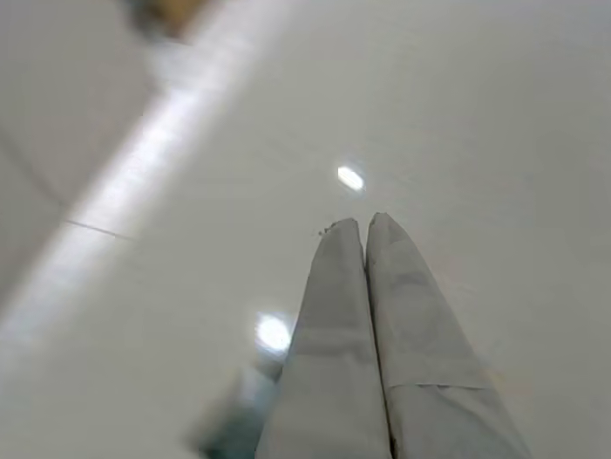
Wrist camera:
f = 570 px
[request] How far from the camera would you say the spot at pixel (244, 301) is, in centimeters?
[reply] Its depth is about 33.8 cm.
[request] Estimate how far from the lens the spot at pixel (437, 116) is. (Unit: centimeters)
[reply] It's roughly 39.6 cm from the lens.
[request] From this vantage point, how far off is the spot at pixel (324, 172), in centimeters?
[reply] Looks like 38.5 cm.
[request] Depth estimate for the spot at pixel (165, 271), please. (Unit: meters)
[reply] Maybe 0.363 m.
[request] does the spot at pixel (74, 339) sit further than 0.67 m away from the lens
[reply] No.
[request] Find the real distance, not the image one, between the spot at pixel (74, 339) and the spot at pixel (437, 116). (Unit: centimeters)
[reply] Somewhere around 28.0 cm.
